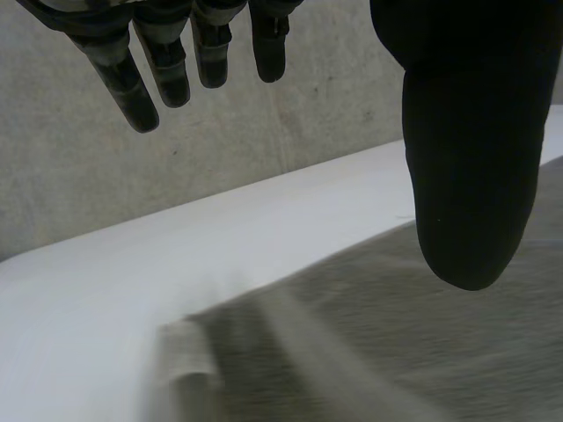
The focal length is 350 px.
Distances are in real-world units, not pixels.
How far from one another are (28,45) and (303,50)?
18.44 inches

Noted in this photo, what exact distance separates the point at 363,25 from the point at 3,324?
0.775 metres

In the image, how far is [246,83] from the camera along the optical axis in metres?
0.663

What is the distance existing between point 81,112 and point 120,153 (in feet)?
0.294

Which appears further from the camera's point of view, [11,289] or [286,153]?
[286,153]

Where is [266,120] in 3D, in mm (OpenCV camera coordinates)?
(-33, -189, 695)

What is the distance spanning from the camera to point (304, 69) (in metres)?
0.693

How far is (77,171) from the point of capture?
0.610 meters

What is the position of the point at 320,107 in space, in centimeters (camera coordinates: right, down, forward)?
(8.0, -22.4, 72.5)

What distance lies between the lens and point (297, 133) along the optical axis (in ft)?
2.376

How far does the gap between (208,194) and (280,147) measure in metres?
0.178

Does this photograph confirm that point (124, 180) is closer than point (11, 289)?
No

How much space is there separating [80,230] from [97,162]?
5.21 inches

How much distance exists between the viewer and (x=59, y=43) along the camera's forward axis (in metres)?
0.551

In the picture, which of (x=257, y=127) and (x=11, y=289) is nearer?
(x=11, y=289)

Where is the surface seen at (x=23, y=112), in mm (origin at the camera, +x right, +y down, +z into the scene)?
(-424, -167, 560)

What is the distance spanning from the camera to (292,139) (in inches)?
28.49

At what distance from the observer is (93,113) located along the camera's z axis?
59.3cm

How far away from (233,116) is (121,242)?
0.310m

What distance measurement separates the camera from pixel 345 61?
28.17 inches

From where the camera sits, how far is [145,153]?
0.638 metres
